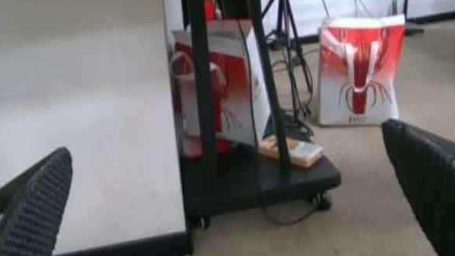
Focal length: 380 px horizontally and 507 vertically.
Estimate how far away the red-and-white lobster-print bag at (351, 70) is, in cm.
132.7
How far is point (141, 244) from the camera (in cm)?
91.4
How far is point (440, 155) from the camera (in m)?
0.093
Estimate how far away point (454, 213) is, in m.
0.088
